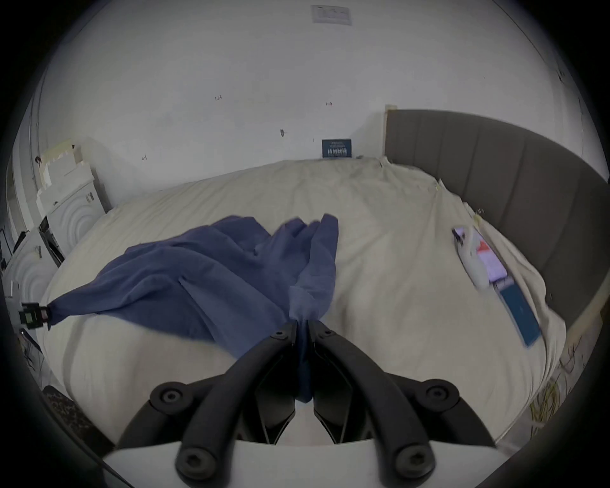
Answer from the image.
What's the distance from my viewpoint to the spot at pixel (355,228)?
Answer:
The range from the camera to the spot at pixel (355,228) is 36.5 cm.
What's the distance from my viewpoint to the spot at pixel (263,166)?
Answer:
The range from the camera to the spot at pixel (263,166) is 91.7 cm.
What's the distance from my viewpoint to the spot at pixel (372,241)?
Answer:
The range from the camera to the spot at pixel (372,241) is 32.6 cm.
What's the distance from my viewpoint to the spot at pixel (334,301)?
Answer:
The range from the camera to the spot at pixel (334,301) is 24.3 cm.
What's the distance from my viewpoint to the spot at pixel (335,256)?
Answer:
The range from the camera to the spot at pixel (335,256) is 31.0 cm.
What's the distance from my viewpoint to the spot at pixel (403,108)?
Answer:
The range from the camera to the spot at pixel (403,108) is 79.2 cm.
